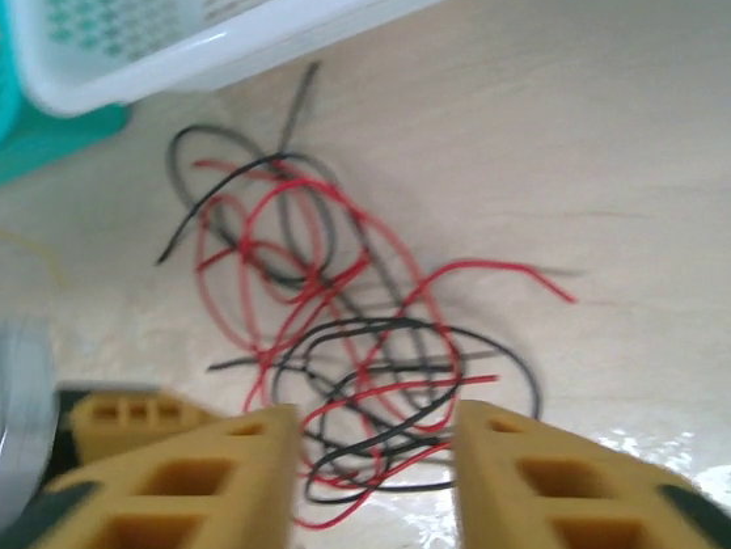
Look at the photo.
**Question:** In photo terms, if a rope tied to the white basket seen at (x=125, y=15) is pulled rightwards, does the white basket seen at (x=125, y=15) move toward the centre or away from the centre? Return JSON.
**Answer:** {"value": "toward the centre"}

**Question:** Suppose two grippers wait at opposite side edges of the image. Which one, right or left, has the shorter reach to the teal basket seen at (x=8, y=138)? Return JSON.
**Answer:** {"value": "left"}

